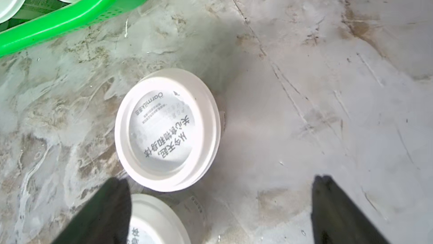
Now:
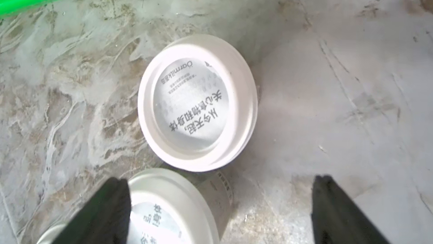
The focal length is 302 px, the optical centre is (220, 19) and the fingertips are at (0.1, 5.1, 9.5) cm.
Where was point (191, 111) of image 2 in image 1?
[163, 137]
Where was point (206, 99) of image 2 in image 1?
[176, 124]
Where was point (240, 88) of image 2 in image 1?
[204, 112]
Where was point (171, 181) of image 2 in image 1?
[148, 204]
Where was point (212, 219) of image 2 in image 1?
[187, 239]
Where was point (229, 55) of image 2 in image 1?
[194, 83]
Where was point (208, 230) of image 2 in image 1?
out of view
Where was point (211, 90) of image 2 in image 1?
[180, 116]
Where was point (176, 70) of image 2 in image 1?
[148, 101]
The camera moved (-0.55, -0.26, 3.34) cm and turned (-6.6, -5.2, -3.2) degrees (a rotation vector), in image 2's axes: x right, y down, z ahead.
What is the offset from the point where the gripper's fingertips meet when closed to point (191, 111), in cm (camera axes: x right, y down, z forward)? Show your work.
In image 1: (163, 137)
Lens distortion: small, but non-square pixels can throw off triangulation
Depth by eye: about 17.8 cm
Right of the camera: about -1.7 cm
Down from the camera: about 5.0 cm
Offset = (right, down, depth) - fingertips = (-1.7, 5.0, 17.8) - (0.1, 5.1, 9.5) = (-1.8, -0.1, 8.3) cm
Between the fingers? no
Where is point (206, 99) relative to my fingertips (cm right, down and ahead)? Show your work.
In image 1: (176, 124)
Lens distortion: small, but non-square pixels can throw off triangulation
Depth by eye: about 17.3 cm
Right of the camera: about -0.8 cm
Down from the camera: about 4.3 cm
Offset = (right, down, depth) - fingertips = (-0.8, 4.3, 17.3) - (0.1, 5.1, 9.5) = (-0.9, -0.8, 7.8) cm
Between the fingers? no
